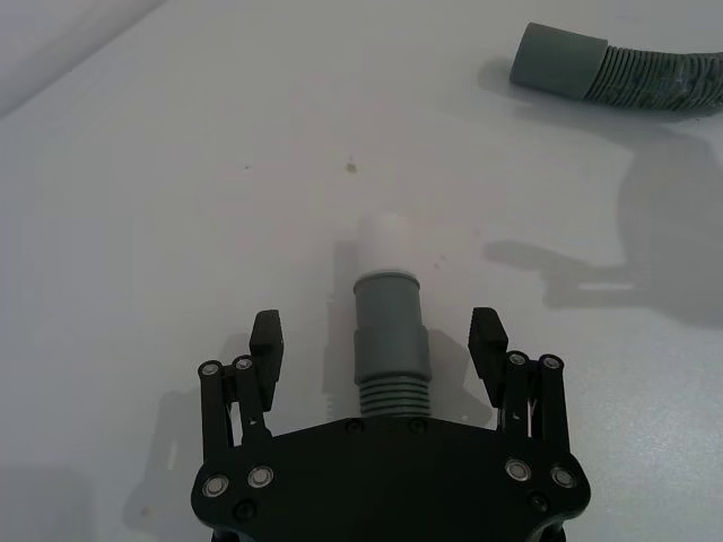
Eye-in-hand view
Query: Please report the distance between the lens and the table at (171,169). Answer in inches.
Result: 8 in.
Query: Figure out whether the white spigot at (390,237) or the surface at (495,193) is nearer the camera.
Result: The white spigot at (390,237).
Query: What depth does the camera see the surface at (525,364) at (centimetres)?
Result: 14 cm.
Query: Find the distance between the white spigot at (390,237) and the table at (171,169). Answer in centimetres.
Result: 12 cm.
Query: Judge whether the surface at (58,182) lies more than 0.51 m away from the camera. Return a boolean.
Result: False
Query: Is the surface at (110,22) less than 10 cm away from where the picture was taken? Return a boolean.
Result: False
